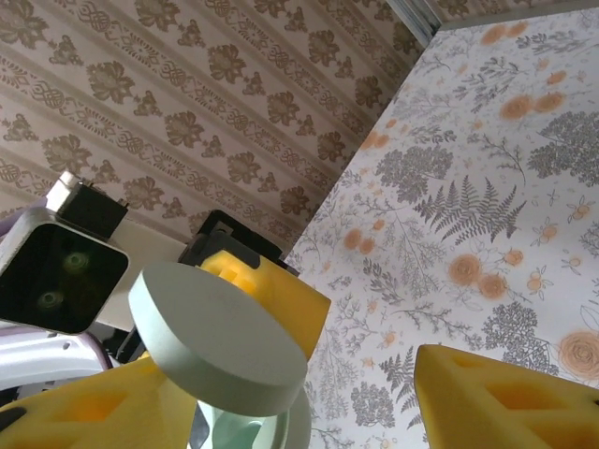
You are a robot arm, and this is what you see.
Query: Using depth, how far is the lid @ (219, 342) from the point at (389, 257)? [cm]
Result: ~48.9 cm
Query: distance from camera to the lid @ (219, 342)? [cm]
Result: ~7.8 cm
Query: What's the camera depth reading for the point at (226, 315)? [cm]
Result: ~9.1 cm
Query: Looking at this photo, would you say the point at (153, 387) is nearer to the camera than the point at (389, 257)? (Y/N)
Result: Y
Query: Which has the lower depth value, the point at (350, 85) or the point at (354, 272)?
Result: the point at (354, 272)
